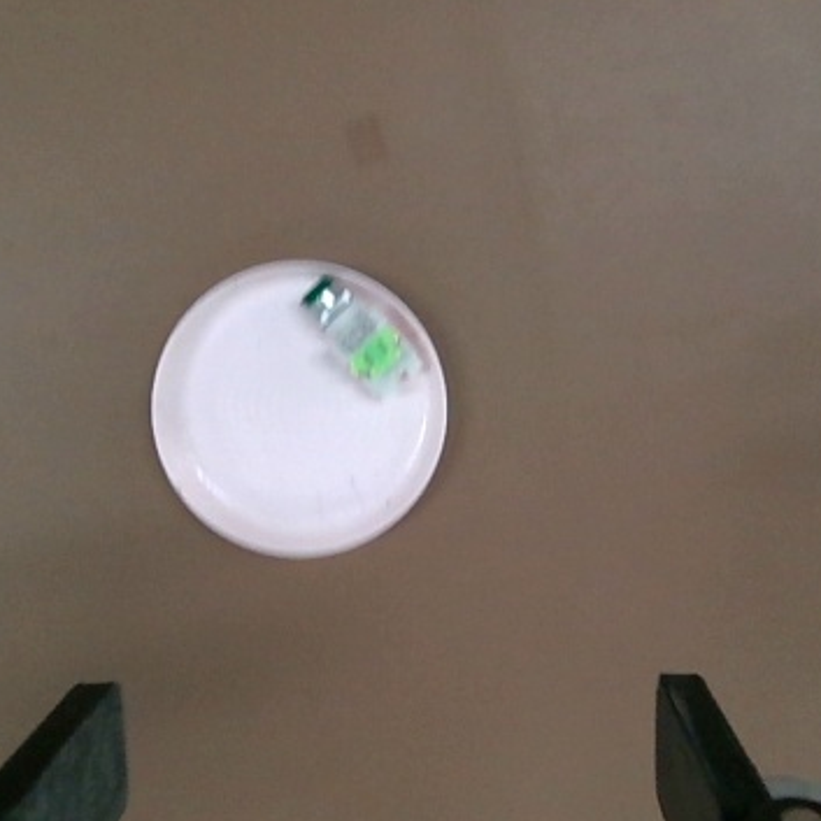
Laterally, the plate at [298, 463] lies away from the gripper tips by four inches to the left.
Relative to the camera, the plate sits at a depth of twenty-three inches.
